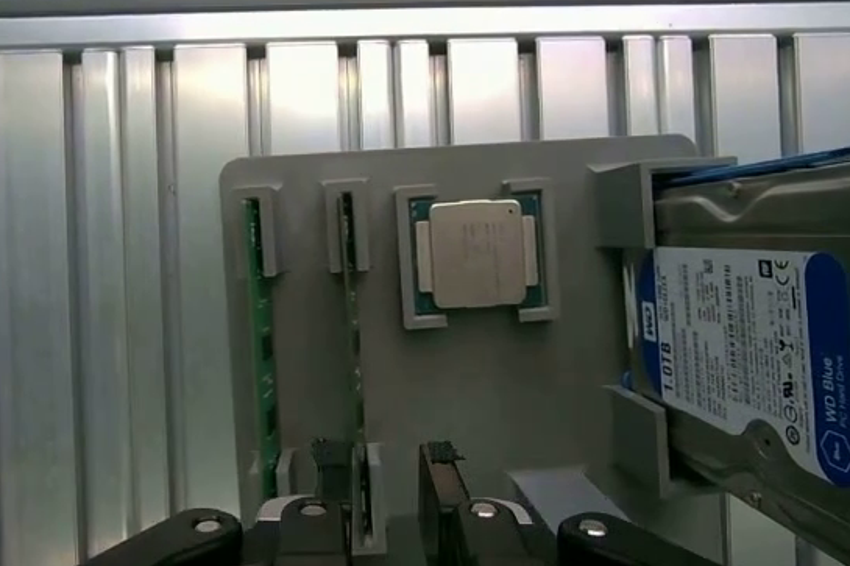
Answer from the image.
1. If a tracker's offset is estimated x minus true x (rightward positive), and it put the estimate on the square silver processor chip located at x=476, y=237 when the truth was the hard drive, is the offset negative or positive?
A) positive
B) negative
B
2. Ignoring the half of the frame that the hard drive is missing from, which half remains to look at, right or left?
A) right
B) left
A
